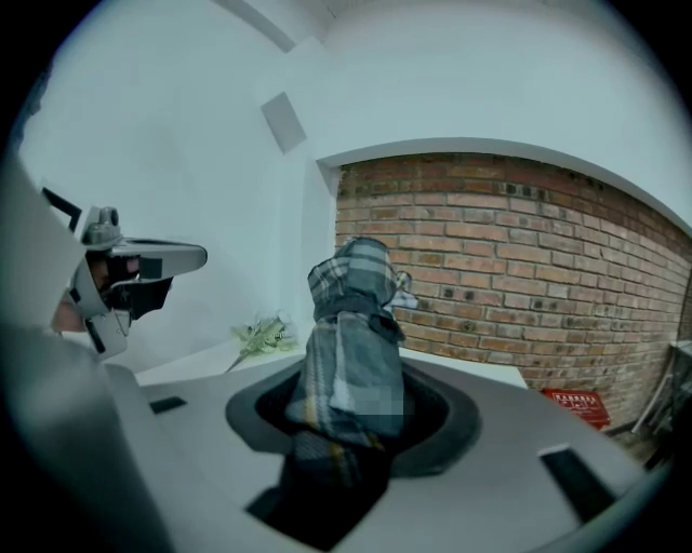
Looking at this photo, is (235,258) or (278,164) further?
(278,164)

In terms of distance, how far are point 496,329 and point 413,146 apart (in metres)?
0.746

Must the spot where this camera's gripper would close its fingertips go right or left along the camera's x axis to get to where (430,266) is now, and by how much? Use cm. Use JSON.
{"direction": "right", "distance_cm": 31.4}

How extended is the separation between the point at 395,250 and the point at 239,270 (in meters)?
0.608

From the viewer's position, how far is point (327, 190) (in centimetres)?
69.9

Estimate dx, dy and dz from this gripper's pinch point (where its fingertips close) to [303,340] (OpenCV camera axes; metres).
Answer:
(-0.141, 0.147, 0.371)

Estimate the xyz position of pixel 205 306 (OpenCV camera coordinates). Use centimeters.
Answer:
(-47.9, 9.9, 43.2)

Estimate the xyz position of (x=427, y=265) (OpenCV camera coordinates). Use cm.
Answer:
(29.5, -4.4, 59.6)

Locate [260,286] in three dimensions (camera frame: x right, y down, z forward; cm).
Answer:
(-37.4, 4.3, 62.0)

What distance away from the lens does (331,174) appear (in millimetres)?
703

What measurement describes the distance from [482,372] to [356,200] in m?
0.779

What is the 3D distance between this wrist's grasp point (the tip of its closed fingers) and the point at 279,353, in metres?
0.384

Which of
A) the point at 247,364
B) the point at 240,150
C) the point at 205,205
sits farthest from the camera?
the point at 240,150

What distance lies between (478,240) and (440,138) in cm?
37.6

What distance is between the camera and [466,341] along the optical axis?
54.4 cm

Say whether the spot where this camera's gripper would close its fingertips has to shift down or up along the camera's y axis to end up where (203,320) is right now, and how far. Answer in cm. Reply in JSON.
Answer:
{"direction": "down", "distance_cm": 9.2}

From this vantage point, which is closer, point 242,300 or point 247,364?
point 247,364

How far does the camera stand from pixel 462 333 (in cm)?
55.1

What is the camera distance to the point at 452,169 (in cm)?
50.6

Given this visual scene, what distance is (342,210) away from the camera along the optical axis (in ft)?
2.426

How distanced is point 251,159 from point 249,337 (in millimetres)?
640

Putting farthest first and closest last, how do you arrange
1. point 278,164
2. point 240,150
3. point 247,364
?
1. point 278,164
2. point 240,150
3. point 247,364

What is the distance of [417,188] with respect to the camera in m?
0.578

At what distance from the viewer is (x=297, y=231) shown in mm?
603

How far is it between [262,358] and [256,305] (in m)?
0.299

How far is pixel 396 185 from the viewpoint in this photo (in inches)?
24.21

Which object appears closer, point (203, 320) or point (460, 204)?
point (203, 320)
